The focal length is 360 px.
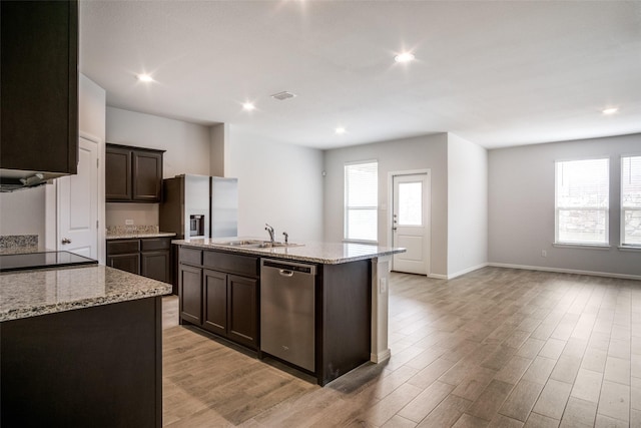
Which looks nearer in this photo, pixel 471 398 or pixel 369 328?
pixel 471 398

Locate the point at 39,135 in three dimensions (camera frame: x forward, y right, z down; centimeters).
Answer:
(130, -102, -28)

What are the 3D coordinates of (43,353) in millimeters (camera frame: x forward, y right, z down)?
(1223, -947, 476)

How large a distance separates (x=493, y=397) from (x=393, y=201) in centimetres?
522

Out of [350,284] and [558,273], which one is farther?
[558,273]

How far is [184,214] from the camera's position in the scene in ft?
16.8

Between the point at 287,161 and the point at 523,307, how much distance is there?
16.3ft

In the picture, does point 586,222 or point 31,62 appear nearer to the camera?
point 31,62

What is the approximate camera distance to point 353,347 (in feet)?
9.17

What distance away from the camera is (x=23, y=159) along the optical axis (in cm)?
127

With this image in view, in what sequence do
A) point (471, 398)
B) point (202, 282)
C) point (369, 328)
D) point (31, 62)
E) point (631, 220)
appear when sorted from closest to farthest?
1. point (31, 62)
2. point (471, 398)
3. point (369, 328)
4. point (202, 282)
5. point (631, 220)

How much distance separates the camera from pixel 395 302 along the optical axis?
16.0 feet

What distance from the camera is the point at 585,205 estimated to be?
696 cm

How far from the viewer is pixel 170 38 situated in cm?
303

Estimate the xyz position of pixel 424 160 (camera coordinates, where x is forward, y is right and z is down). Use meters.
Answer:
(6.84, 1.98, -1.01)

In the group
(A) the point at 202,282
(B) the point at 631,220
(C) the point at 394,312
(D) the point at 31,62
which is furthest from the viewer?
(B) the point at 631,220

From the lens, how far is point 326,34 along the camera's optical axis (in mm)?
2918

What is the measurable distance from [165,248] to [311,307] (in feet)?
11.0

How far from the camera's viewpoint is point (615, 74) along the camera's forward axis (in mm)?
3711

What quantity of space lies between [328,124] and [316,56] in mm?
2636

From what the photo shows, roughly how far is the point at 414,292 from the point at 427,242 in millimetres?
1565

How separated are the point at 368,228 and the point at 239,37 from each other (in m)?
5.39

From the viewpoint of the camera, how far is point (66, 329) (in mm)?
1270
